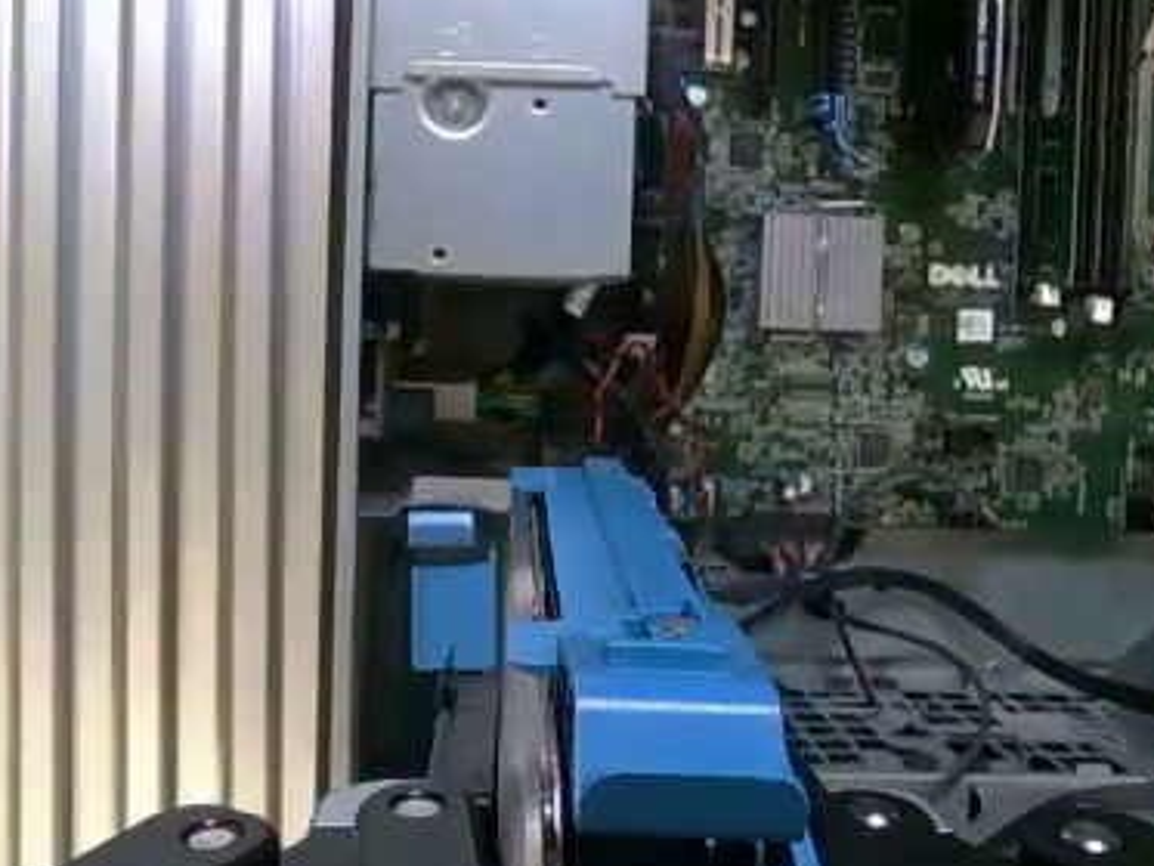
Q1. Tell me the distance between the camera and the motherboard located at column 1136, row 282.
[A] 45.2 centimeters
[B] 26.0 centimeters
[C] 78.4 centimeters
[D] 136.0 centimeters
A1. [A] 45.2 centimeters

Q2. Tell me the distance between the camera and the square silver chip located at column 821, row 252.
[A] 44.2 centimeters
[B] 24.5 centimeters
[C] 13.6 centimeters
A2. [A] 44.2 centimeters

Q3. Could a parallel gripper set to 2 centimeters close around the square silver chip located at column 821, row 252?
[A] Yes
[B] No
A3. [B] No

